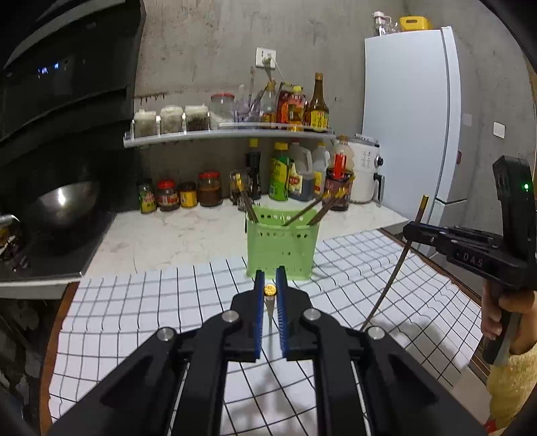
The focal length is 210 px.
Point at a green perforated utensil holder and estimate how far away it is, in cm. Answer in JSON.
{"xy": [275, 246], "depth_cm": 39.7}
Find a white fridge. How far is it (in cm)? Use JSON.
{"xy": [422, 100], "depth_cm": 56.7}
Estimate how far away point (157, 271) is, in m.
0.424
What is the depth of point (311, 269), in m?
0.468
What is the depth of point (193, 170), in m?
0.761
